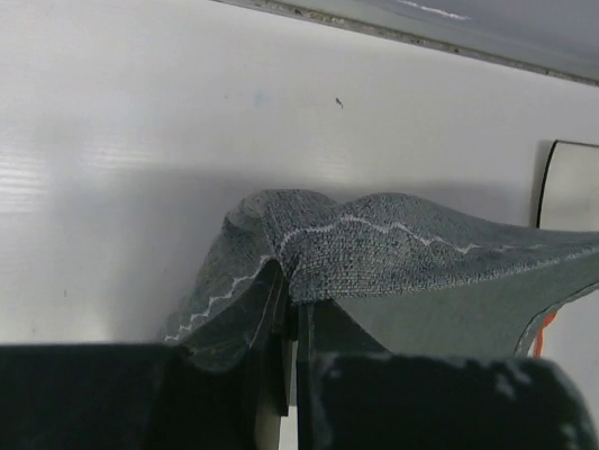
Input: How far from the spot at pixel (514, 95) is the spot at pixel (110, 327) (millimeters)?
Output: ~530 millimetres
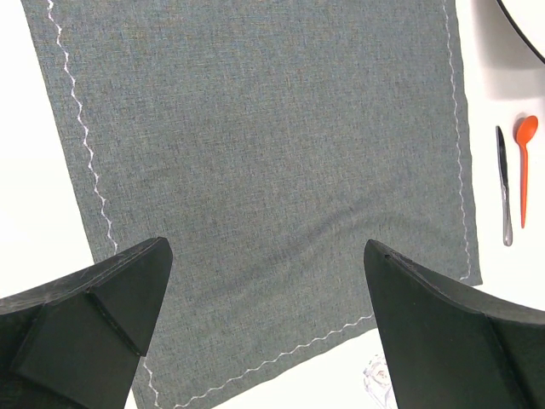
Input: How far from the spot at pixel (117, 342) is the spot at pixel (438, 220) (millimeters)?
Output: ~455 millimetres
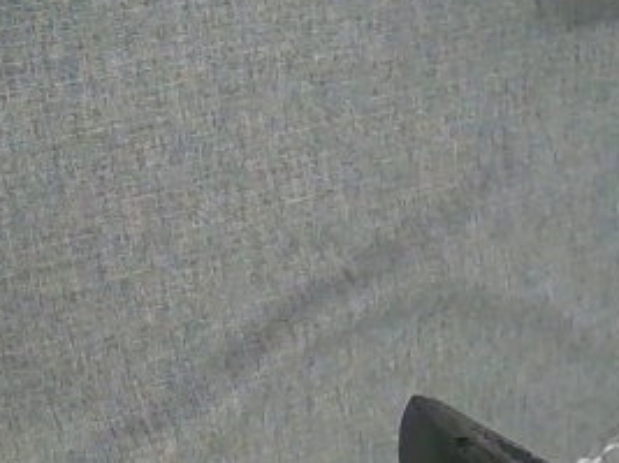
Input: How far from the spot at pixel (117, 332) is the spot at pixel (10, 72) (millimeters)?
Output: ~96 millimetres
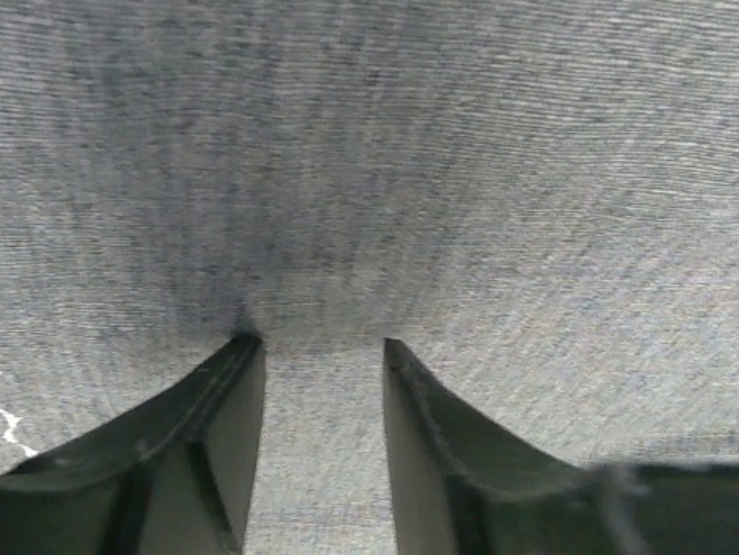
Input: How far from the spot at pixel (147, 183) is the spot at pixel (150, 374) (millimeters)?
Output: ~62 millimetres
